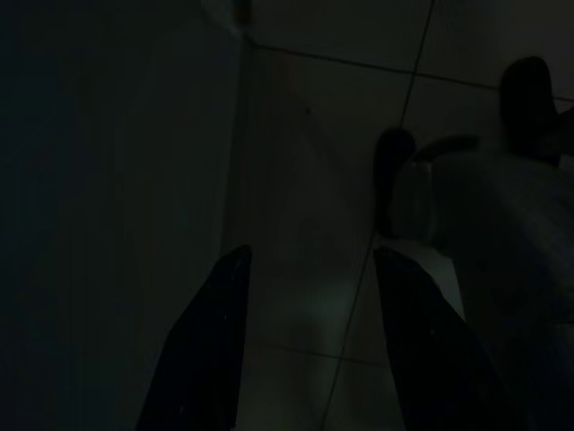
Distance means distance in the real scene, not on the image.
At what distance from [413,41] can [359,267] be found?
0.381 metres

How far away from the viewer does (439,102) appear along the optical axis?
571 millimetres

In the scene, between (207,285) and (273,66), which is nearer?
(207,285)

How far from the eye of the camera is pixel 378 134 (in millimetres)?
590

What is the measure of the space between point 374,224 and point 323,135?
17.7 centimetres

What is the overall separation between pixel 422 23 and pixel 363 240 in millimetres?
356

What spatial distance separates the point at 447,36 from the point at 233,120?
1.159 feet

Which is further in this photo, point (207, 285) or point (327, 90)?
point (327, 90)

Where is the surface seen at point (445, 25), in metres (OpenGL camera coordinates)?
(0.240, 0.289, -0.540)

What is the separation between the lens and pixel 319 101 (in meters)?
0.581

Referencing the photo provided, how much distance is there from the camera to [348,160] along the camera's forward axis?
1.976 feet

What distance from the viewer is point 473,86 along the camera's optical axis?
56.1 cm

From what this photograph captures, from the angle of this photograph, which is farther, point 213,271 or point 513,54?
point 513,54

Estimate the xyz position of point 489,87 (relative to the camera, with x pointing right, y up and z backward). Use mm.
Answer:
(319, 203, -561)

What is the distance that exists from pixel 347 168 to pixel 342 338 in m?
0.327

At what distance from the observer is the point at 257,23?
552mm

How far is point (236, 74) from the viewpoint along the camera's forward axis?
1.646 ft

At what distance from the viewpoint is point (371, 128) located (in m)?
0.589

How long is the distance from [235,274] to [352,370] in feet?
2.306

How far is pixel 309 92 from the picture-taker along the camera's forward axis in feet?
1.898

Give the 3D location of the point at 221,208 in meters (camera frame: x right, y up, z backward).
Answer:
(-0.107, 0.012, -0.578)
